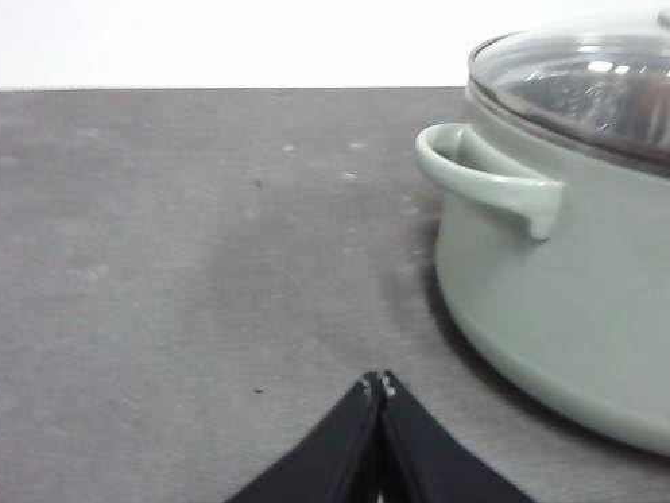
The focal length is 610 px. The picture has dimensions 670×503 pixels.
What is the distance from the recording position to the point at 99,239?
43.0 cm

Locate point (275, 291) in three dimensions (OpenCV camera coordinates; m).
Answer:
(-0.036, 0.025, 0.377)

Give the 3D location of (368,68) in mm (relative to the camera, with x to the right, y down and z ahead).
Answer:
(43, -233, 783)

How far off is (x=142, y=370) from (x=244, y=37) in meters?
0.532

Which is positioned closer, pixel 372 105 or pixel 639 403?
pixel 639 403

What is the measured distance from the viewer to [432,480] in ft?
0.277

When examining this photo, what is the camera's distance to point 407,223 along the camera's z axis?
45.5 centimetres

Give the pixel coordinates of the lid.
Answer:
[624, 85]

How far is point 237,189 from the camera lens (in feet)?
1.660

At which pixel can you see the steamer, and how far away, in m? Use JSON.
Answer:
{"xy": [624, 254], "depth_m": 0.216}

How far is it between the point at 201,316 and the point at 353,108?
400 millimetres

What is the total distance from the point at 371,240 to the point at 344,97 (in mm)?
340

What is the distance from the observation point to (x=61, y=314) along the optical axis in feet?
1.163

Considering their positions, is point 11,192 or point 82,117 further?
point 82,117

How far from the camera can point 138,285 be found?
380 millimetres

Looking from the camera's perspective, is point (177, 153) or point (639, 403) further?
point (177, 153)

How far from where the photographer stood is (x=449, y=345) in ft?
1.092

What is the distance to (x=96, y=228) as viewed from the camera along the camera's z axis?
0.442 m

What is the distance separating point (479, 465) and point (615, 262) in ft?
0.515
